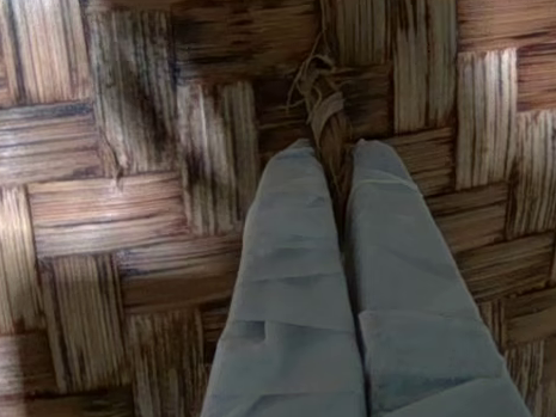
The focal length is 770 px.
Prompt: Would the spot at (405, 140) be more than 70 mm from the camera in this shot?
Response: Yes.

Prompt: Report the point-to-point distance between the spot at (301, 146) and the spot at (405, 140). Measure in millimetres.
Response: About 23 mm apart.

Prompt: Can you tell how far the spot at (0, 369) is from the camera in millimetres?
Response: 154 mm.

Prompt: Please compute the straight-line distance between the spot at (0, 369) and the spot at (172, 282). Measure in millimetres.
Response: Roughly 38 mm in a straight line.

Prompt: So how far away from us is the spot at (172, 282) in this picture in millimetres?
Response: 156 mm from the camera.

Prompt: Find the distance between the spot at (501, 178) and the camera. Measure in millimetres.
Response: Its depth is about 167 mm.

Prompt: Looking at this photo, what's the depth of the spot at (188, 14) in millimetres?
Response: The spot at (188, 14) sits about 140 mm away.

